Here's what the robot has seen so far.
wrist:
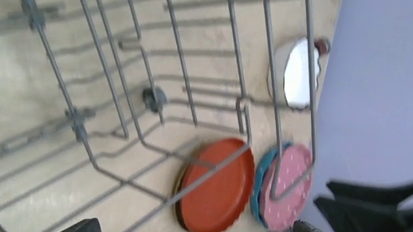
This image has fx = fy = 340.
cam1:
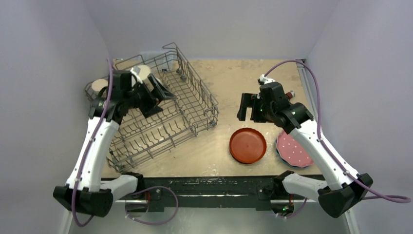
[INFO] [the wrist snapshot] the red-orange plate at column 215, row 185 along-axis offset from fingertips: 28.5 cm
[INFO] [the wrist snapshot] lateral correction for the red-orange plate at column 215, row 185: 1.1 cm right
